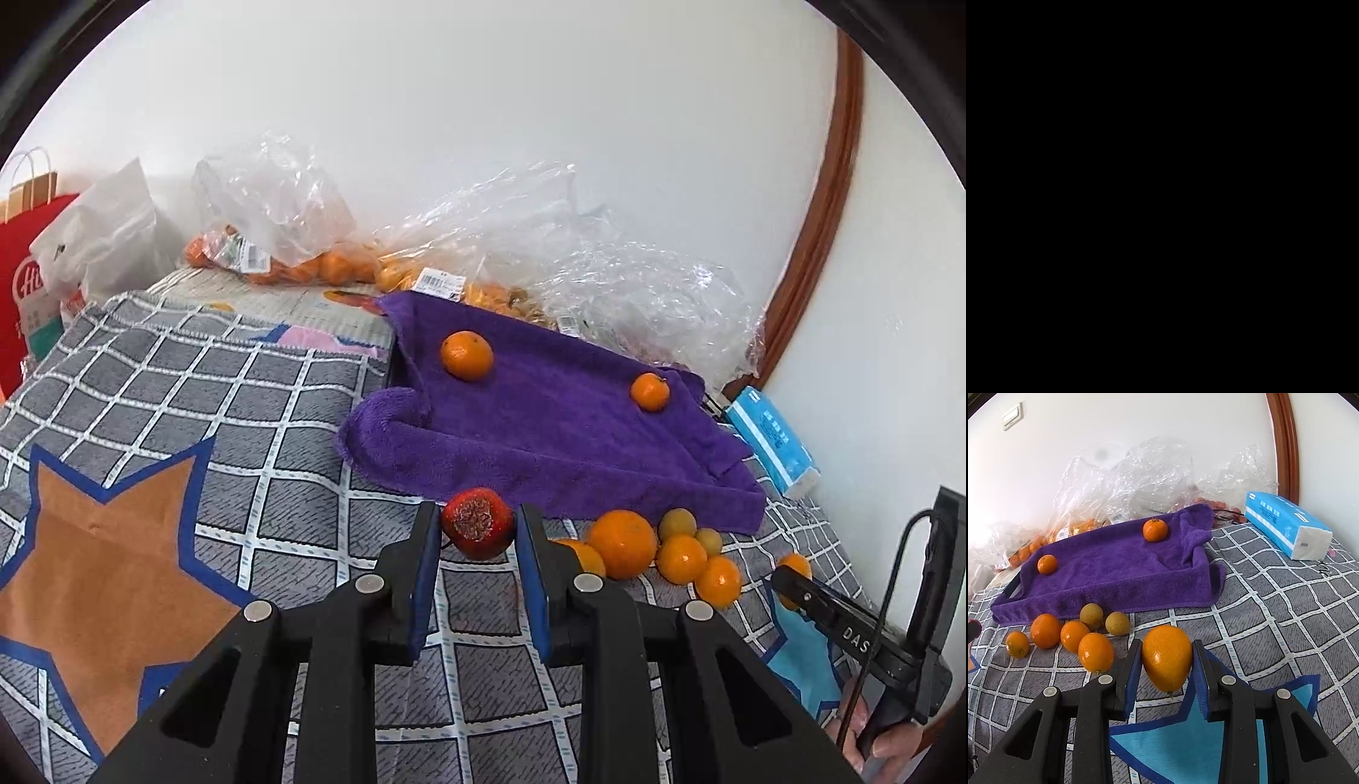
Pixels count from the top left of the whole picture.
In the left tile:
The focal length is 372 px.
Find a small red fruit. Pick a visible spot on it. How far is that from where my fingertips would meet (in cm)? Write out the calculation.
Where the fingertips would meet: pixel (475, 515), depth ≈ 13.1 cm
Small red fruit: pixel (477, 524), depth ≈ 10.9 cm
Forward = object depth - fingertip depth = 10.9 - 13.1 = -2.2 cm
Right of the fingertips ≈ 0.0 cm
Down from the fingertips ≈ -0.3 cm
Distance = √(forward² + right² + down²) = √((-2.2)² + 0.0² + (-0.3)²) = 2.2 cm
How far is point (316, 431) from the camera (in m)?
0.19
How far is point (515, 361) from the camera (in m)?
0.35
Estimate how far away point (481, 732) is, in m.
0.10
